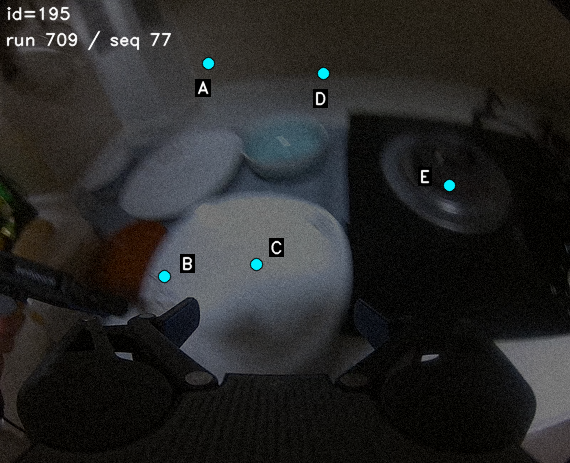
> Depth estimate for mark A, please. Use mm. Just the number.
512
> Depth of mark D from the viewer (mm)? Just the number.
487
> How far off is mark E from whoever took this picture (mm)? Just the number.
276
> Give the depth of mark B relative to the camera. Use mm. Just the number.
282
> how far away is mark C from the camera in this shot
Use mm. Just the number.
289
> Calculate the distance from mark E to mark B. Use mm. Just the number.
360
